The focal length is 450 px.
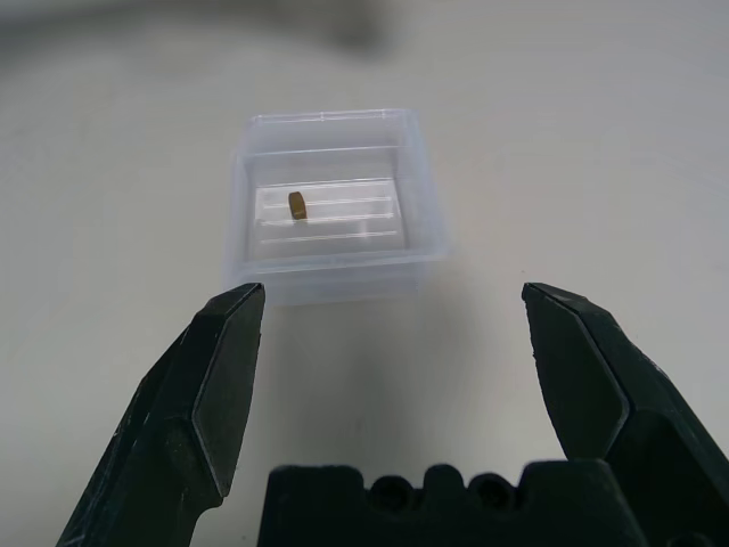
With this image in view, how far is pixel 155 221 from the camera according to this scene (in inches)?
10.40

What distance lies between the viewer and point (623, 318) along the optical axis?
22.6 centimetres

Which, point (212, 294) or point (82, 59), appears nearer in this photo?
point (212, 294)

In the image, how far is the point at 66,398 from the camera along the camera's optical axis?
8.22 inches

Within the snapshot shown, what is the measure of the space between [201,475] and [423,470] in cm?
13.3

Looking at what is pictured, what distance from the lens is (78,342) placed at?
0.736 feet

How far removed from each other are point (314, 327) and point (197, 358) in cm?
14.3

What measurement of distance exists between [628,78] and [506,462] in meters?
0.295

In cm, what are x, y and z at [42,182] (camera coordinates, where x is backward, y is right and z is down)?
(-28.2, -19.9, -5.8)

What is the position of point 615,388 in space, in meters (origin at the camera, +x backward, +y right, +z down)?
(-0.080, 0.047, 0.021)

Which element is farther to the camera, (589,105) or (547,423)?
(589,105)

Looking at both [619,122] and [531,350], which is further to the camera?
[619,122]

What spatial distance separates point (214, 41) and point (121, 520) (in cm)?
38.2

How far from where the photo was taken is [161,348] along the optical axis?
0.222 metres

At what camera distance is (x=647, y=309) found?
8.98 inches

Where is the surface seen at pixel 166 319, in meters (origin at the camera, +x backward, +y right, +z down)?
(-0.230, -0.097, 0.024)

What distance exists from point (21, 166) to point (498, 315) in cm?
31.1

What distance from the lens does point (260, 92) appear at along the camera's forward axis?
0.325m

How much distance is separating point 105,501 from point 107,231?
0.234 metres

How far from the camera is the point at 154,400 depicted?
3.03 inches

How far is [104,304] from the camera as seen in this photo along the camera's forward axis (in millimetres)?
235
